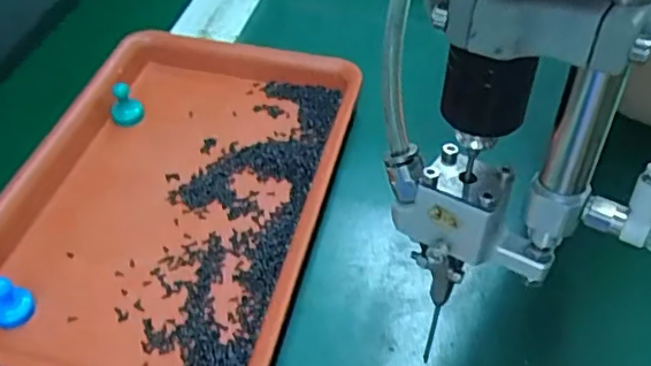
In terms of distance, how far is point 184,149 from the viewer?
379 millimetres

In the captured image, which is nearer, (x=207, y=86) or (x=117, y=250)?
(x=117, y=250)

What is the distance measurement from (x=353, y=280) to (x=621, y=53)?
20.2cm

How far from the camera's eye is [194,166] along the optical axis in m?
0.369

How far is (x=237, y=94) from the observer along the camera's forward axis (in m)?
0.413

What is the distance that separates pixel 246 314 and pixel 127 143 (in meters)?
0.143

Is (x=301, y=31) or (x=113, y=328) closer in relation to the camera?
(x=113, y=328)

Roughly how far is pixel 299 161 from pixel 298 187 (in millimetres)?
16

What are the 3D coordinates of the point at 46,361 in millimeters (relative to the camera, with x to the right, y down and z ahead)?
(-116, 74, 271)

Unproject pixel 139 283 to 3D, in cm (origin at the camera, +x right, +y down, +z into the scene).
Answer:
(-8.9, 4.8, 31.2)

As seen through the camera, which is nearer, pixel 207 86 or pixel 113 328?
pixel 113 328

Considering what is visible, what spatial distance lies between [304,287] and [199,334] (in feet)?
0.175

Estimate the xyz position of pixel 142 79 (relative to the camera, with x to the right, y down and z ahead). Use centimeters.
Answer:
(-11.9, -6.7, 42.2)

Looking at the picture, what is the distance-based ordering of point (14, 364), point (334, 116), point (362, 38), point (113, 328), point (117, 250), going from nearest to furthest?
point (14, 364) → point (113, 328) → point (117, 250) → point (334, 116) → point (362, 38)

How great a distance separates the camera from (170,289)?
310 mm

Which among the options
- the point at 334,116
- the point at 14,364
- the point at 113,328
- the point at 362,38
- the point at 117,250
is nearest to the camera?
the point at 14,364

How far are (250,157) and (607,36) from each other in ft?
0.835

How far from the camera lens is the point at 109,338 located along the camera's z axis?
11.47 inches

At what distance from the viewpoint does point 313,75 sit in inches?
16.19

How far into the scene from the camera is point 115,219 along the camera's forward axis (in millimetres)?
341

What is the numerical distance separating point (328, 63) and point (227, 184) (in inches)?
4.21

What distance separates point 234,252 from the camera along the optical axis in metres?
0.325

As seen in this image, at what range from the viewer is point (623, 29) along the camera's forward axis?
0.443 ft
